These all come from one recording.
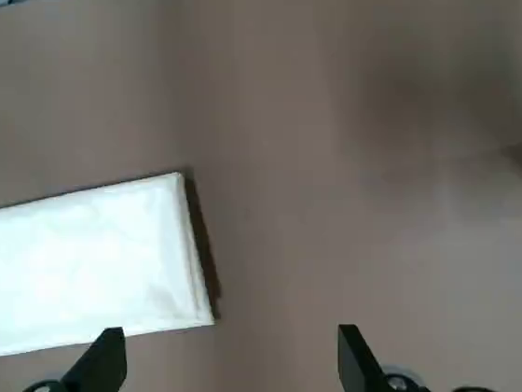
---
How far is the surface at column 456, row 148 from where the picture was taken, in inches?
19.8 inches
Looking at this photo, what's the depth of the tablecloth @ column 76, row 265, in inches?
22.6 inches
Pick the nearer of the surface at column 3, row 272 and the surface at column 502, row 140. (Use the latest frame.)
The surface at column 502, row 140
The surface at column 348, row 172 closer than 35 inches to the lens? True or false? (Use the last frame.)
True
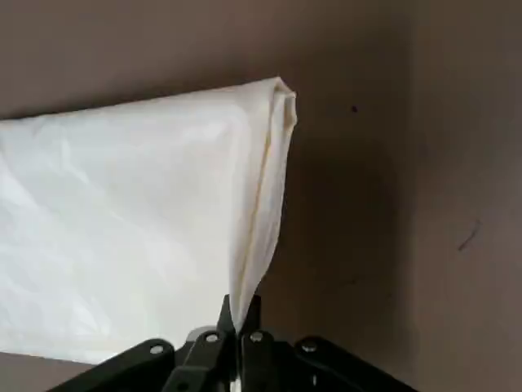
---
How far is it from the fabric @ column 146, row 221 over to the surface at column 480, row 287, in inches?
8.7 inches
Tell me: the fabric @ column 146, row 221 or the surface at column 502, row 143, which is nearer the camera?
The surface at column 502, row 143
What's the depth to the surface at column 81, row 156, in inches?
8.4 inches
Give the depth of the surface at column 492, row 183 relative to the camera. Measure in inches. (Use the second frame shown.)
6.4 inches
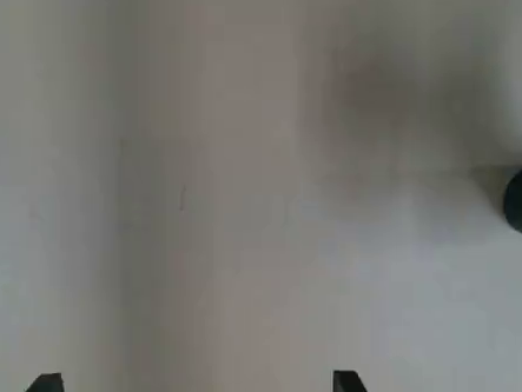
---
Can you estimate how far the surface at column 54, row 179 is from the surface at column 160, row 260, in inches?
6.7 inches
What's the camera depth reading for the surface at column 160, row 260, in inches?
23.1 inches
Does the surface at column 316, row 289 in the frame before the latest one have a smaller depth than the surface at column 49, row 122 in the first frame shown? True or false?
True
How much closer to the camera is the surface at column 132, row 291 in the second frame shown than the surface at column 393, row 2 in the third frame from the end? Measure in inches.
9.2 inches
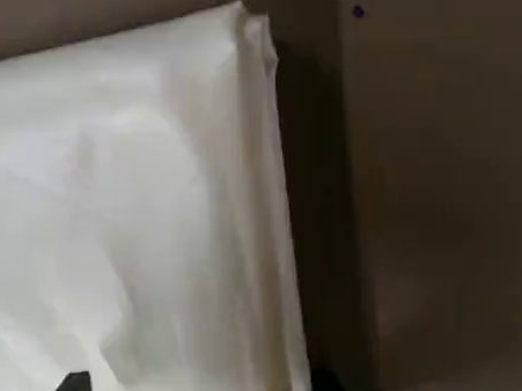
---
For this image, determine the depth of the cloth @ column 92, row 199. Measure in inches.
5.0 inches
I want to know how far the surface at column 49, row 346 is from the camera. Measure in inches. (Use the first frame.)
23.4 inches
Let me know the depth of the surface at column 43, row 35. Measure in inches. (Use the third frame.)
21.6 inches
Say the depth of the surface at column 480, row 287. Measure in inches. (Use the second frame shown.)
7.4 inches
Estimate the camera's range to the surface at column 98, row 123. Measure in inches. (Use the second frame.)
7.8 inches
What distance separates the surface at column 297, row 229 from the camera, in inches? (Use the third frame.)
23.4 inches
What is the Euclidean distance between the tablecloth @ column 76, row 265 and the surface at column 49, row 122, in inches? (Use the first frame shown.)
9.1 inches
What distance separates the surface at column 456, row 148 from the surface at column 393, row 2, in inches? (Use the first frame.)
8.6 inches
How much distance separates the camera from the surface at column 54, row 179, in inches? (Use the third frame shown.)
22.3 inches
